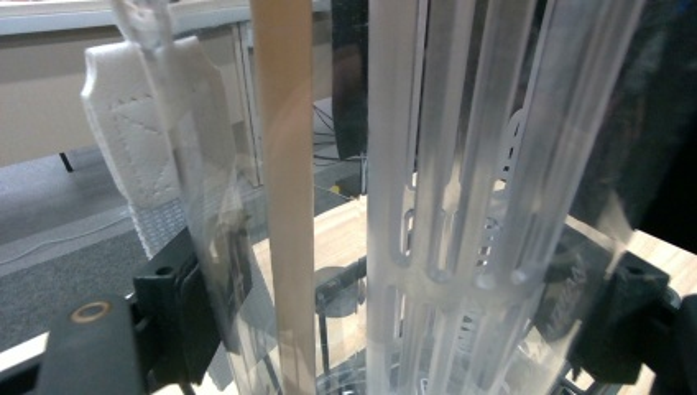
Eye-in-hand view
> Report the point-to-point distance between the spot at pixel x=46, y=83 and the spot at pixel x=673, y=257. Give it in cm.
144.1 cm.
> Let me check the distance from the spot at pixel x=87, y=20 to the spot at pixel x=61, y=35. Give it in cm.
8.5 cm.
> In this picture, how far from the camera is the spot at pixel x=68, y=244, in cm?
128.3 cm.
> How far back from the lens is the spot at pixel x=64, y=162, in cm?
168.6 cm.
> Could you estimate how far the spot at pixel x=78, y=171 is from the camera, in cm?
168.5 cm.
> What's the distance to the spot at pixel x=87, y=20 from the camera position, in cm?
101.9 cm.
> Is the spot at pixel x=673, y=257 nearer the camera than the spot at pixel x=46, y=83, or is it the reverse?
The spot at pixel x=673, y=257.
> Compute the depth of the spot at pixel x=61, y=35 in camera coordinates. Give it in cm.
101.6 cm.
